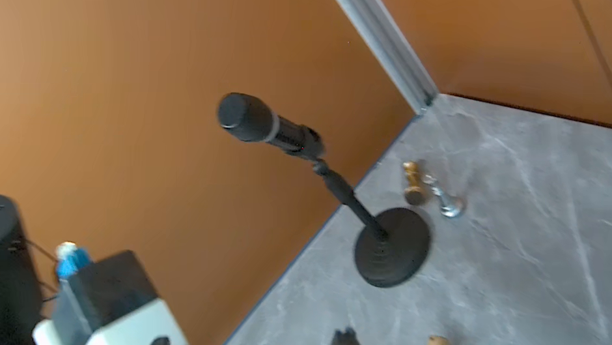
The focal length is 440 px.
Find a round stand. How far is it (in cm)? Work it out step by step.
Position in the image: (389, 261)
Edge pixels: (362, 276), (422, 217)
Span in pixels = sqrt((422 - 362)**2 + (276 - 217)**2) = 84 px
Actual span ~ 11.2 cm
Distance = focal length * actual span / span in pixels = 440 * 11.2 / 84 = 58.7 cm
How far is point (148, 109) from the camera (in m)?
0.68
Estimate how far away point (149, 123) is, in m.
0.68
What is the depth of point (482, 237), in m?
0.54
